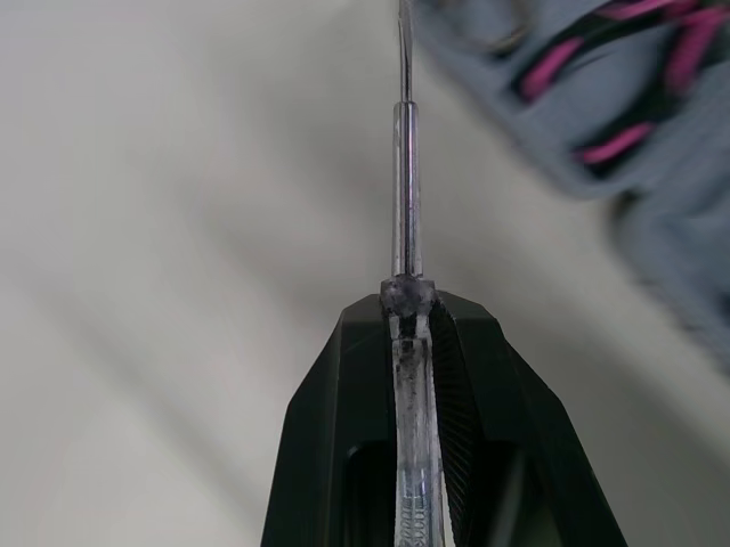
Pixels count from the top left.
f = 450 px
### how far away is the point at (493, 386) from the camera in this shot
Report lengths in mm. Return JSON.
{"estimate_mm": 64}

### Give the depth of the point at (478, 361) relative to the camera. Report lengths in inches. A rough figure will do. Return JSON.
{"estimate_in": 3}

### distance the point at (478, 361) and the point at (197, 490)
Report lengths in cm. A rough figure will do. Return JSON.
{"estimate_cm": 13}

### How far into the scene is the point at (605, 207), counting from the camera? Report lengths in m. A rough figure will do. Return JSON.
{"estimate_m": 0.18}

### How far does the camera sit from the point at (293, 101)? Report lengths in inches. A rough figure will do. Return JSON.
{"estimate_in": 7}

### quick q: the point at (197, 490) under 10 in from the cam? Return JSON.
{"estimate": true}

